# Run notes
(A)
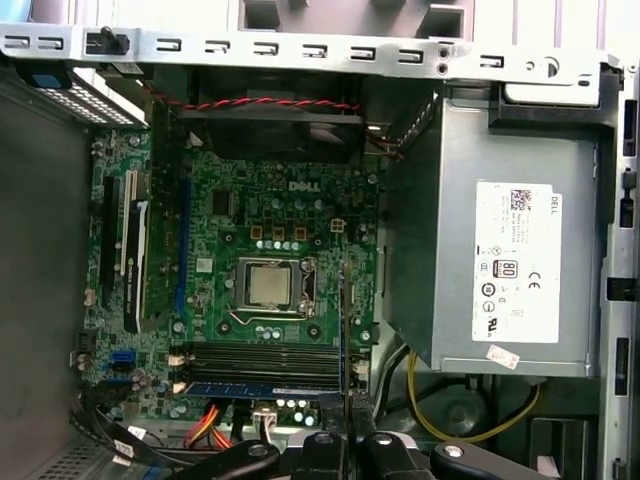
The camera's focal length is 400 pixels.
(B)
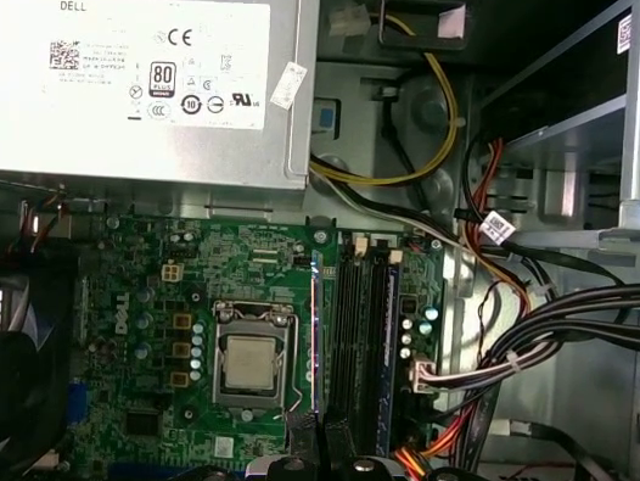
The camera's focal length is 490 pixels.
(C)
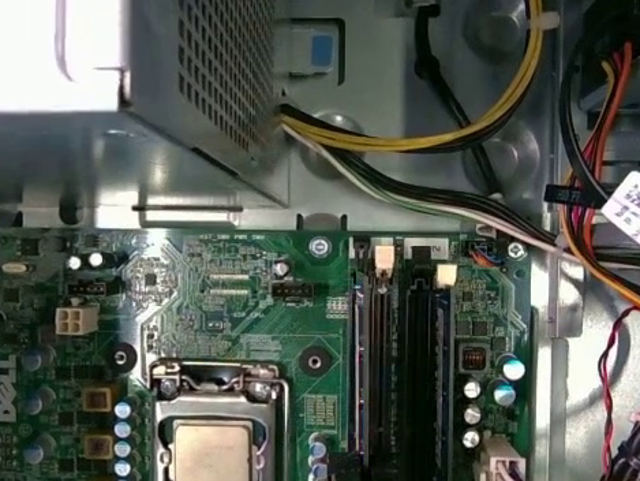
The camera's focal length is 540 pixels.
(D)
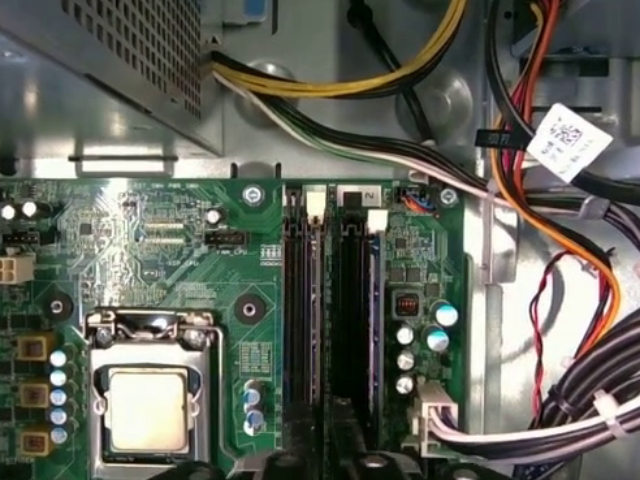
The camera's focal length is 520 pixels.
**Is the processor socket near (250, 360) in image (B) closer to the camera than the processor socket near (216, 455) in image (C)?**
No

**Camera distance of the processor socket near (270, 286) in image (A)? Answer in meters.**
0.327

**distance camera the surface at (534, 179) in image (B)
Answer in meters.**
0.317

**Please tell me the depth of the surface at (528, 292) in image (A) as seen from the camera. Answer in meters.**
0.192

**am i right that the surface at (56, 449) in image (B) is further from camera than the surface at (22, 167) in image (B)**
Yes

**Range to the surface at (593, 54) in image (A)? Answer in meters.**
0.181

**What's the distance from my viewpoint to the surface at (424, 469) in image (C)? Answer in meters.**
0.190

